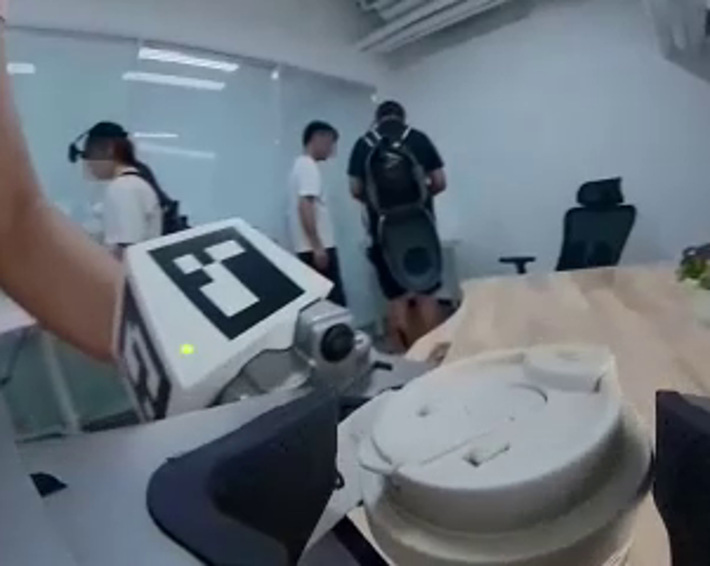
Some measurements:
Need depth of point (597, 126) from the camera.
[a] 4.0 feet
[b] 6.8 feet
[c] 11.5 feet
[b] 6.8 feet
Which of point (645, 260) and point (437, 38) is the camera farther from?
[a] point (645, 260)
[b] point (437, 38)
[b] point (437, 38)
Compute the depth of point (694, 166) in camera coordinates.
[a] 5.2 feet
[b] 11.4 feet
[a] 5.2 feet
